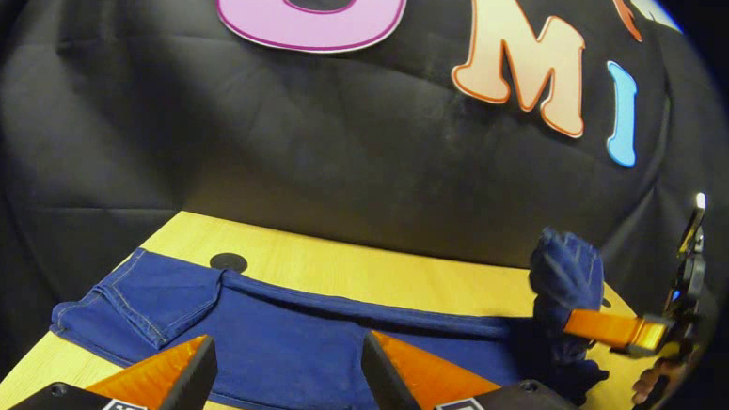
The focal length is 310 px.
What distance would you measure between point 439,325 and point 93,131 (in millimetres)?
625

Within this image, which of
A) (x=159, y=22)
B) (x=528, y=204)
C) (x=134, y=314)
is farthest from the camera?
(x=528, y=204)

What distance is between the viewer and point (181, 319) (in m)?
0.243

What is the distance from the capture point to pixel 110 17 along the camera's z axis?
262mm

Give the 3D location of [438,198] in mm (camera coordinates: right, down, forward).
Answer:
(128, -12, 506)

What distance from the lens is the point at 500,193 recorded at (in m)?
0.515

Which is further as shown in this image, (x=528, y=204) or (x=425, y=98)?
(x=528, y=204)

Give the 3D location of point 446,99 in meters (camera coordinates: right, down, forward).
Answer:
(0.132, -0.180, 0.426)

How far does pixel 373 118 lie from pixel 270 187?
8.06 inches

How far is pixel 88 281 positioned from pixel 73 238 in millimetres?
121

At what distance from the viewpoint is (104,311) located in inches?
8.24

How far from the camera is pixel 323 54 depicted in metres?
0.374

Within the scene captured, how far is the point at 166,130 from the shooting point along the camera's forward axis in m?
0.386

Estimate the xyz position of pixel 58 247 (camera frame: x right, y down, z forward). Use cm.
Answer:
(-59.6, 9.4, 35.9)

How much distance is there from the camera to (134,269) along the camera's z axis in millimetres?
290

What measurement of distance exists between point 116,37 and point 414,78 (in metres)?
0.481

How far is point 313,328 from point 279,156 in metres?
0.286

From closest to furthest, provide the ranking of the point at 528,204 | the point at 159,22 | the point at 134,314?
1. the point at 134,314
2. the point at 159,22
3. the point at 528,204

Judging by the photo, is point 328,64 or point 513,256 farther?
point 513,256

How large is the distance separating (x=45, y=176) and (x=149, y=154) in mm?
236

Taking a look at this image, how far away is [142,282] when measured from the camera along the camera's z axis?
0.274 m

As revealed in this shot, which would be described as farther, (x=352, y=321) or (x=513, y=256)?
(x=513, y=256)

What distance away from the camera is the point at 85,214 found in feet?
1.231
